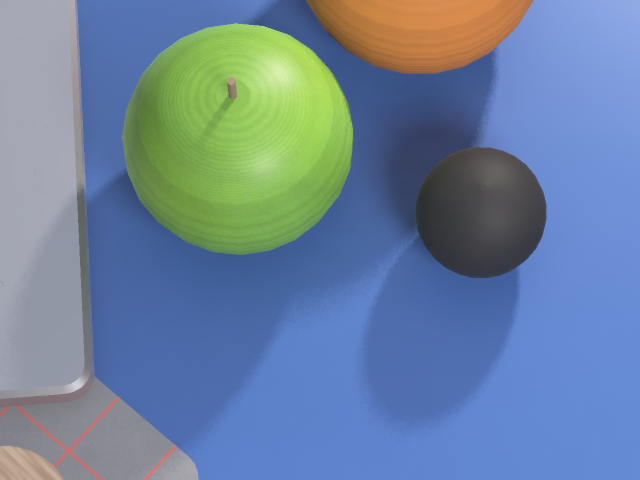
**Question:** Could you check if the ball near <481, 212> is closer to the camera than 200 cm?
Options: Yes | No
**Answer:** Yes

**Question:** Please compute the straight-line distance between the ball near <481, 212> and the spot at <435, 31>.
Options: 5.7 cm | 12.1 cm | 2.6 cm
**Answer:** 5.7 cm

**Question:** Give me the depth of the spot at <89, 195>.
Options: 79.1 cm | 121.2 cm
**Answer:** 79.1 cm

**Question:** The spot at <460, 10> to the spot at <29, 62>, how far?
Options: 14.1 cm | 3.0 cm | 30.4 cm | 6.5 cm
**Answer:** 14.1 cm

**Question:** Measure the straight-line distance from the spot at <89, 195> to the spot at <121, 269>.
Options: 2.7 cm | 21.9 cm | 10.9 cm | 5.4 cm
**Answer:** 2.7 cm

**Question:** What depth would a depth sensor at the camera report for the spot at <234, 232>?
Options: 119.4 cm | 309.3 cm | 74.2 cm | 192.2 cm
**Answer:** 74.2 cm

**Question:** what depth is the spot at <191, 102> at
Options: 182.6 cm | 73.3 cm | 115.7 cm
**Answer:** 73.3 cm

